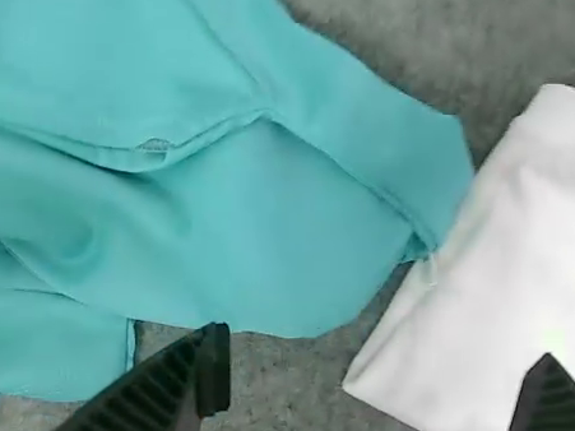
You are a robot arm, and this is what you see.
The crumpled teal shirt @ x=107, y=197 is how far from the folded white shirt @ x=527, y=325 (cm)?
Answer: 19.5
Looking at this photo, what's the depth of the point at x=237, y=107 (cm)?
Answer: 26.1
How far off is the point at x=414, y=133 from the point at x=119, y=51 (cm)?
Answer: 13.6
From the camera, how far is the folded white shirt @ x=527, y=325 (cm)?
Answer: 26.1
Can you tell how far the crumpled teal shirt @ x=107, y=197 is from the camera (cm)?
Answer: 24.8
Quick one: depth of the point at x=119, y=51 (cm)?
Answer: 25.6
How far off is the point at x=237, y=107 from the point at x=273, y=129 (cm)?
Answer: 1.9
